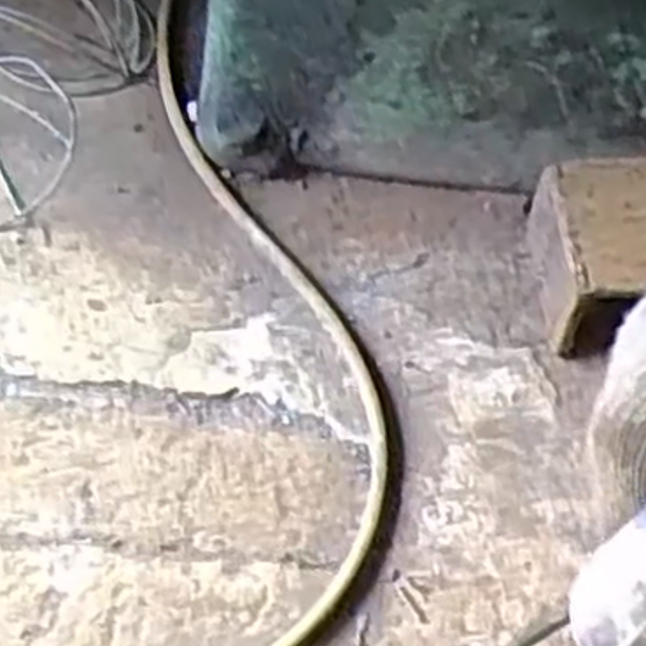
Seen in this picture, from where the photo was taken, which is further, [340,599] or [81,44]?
[81,44]

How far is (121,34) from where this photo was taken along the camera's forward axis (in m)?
1.598

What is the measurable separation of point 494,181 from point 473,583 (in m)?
0.552

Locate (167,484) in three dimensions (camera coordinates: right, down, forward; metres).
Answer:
(-0.166, 0.171, 1.250)

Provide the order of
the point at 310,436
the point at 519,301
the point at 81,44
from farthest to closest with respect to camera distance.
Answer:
the point at 81,44 > the point at 519,301 > the point at 310,436

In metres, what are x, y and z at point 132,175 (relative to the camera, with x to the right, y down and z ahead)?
(-0.239, -0.184, 1.482)

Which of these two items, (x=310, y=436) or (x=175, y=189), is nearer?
(x=310, y=436)

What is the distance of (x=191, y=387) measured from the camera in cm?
131.5

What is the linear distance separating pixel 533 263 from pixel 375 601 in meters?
0.507

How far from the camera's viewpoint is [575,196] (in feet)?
4.414

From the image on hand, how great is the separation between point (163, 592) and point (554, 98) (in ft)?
2.456

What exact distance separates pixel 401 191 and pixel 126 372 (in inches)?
16.97

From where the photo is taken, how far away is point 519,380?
1361mm

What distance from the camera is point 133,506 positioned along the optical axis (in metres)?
1.234

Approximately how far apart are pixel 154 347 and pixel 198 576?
278mm

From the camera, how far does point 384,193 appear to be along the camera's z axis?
1.498 metres

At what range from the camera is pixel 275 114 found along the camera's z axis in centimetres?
146.7

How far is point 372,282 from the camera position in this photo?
4.669ft

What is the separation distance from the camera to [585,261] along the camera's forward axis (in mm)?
1294

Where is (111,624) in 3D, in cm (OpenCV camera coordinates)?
(-20.9, 29.7, 115.6)

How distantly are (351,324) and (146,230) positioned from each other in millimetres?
276

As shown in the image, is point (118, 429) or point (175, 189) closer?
point (118, 429)

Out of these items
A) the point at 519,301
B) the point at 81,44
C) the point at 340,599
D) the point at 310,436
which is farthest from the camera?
the point at 81,44
